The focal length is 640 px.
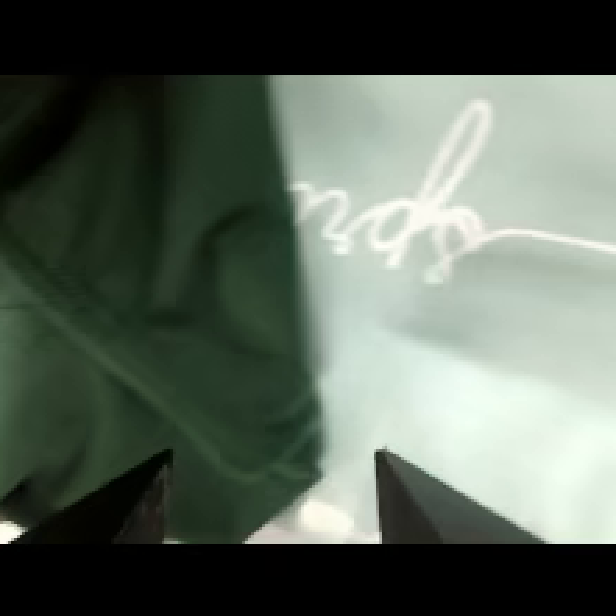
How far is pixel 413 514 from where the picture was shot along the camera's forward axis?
0.522 ft

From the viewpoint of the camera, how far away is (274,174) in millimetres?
181

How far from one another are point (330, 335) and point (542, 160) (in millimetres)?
80

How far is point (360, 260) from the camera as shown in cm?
17.7

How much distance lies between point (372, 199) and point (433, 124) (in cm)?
2.5

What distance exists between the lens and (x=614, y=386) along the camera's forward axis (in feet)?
0.484

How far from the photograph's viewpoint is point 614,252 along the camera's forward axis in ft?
0.455

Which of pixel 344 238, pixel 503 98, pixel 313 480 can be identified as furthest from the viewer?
pixel 313 480

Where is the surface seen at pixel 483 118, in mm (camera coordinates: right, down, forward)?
(38, -41, 144)

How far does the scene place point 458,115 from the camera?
146 mm

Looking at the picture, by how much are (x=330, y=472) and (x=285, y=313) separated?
0.060 m

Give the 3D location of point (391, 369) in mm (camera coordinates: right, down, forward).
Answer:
(24, 18, 186)

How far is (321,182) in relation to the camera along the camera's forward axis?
0.173m

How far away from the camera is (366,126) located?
160mm

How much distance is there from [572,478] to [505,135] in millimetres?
84

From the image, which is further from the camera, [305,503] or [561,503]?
[305,503]

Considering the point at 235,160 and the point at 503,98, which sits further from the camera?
the point at 235,160

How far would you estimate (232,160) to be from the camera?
18.8 cm

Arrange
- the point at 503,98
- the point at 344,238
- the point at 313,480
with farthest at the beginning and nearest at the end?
the point at 313,480, the point at 344,238, the point at 503,98

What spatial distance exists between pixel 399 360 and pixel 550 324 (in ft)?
0.146

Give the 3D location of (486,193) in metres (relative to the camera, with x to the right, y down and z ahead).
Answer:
(0.040, -0.026, 0.149)

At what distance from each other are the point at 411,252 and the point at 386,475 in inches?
2.49

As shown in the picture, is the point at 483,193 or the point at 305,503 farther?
the point at 305,503
